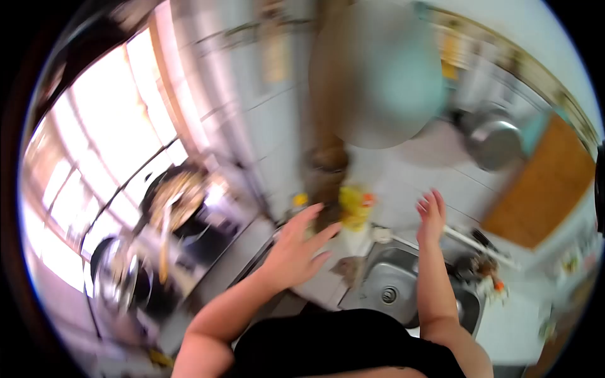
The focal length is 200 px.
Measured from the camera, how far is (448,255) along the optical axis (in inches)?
25.98

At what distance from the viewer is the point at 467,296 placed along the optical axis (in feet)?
2.147

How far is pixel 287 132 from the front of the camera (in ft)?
1.791

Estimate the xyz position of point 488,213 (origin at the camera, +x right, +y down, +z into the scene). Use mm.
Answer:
(637, 91, 506)

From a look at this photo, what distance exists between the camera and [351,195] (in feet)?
2.340

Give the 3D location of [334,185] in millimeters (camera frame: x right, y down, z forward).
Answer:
(58, -10, 619)

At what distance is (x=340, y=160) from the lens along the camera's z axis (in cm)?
54.7

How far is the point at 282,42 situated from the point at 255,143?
0.263m

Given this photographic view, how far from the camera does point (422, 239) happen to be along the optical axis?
387 mm

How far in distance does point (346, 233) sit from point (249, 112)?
64.8 cm

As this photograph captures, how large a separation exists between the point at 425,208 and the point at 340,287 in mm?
488

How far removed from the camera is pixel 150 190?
610mm

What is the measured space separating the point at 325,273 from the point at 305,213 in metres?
0.538

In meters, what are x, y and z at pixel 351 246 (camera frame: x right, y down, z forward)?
(0.161, 0.260, 0.841)

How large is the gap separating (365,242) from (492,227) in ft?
1.883

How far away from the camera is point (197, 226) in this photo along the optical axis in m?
0.644

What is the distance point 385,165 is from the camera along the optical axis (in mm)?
580
